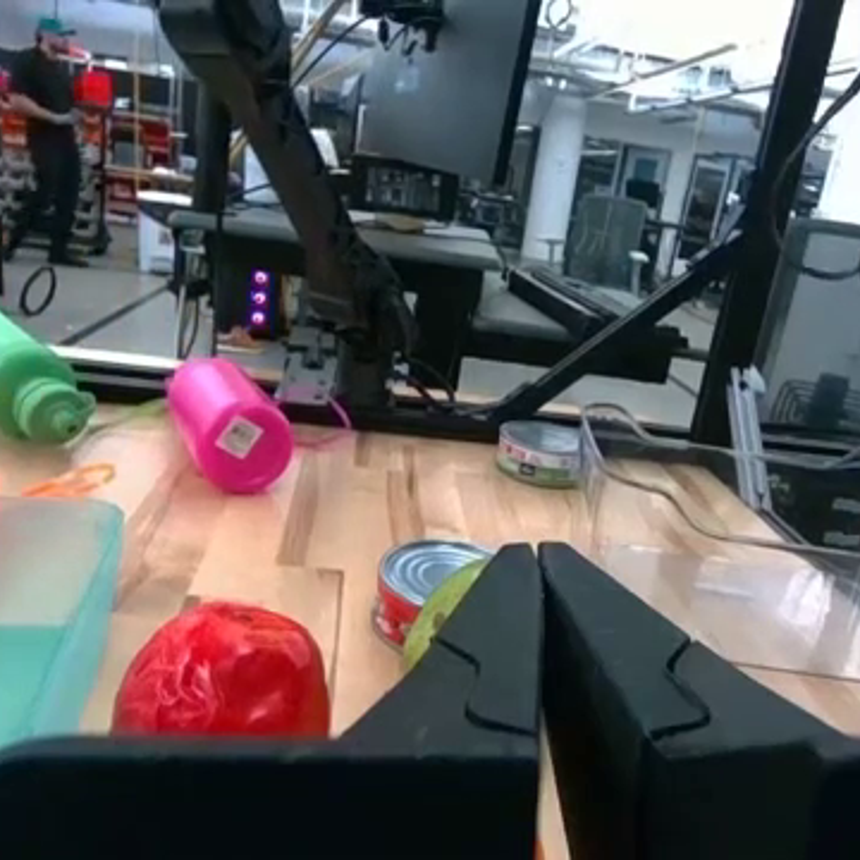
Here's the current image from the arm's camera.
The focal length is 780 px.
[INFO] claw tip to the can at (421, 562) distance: 0.344 m
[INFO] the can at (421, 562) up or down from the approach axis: down
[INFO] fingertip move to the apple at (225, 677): left 0.097 m / down 0.119 m / forward 0.133 m
